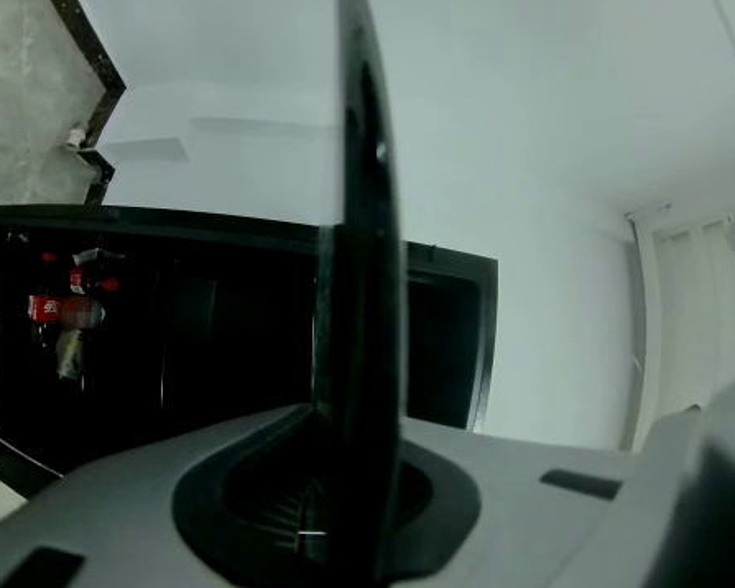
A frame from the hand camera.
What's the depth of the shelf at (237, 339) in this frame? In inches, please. 18.0 inches
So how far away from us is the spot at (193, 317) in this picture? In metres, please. 0.431 metres
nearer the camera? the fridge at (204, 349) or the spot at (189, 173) The fridge at (204, 349)
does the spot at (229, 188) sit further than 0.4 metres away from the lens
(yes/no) Yes
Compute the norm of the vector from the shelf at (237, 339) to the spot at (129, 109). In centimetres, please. 85.7 centimetres
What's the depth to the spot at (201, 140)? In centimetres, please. 56.2 centimetres
